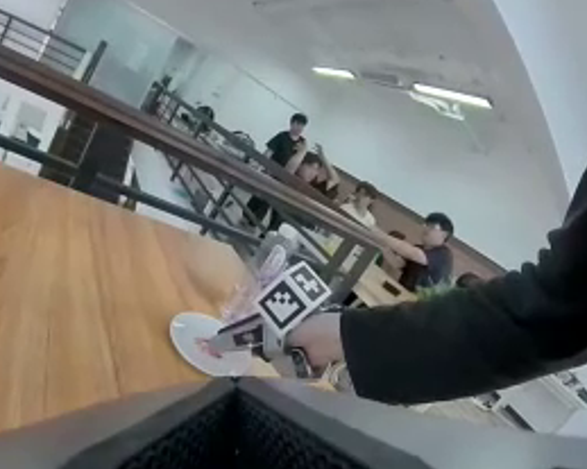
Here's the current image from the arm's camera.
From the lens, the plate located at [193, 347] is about 55.1 centimetres away.
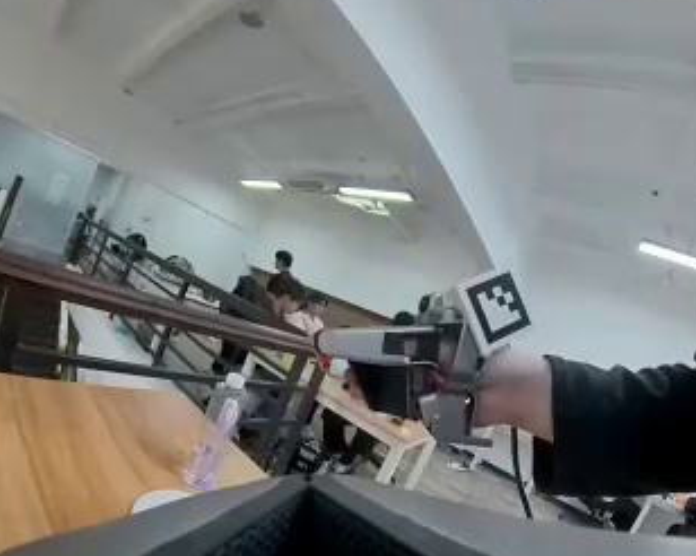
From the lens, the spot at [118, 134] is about 401.3 centimetres away.
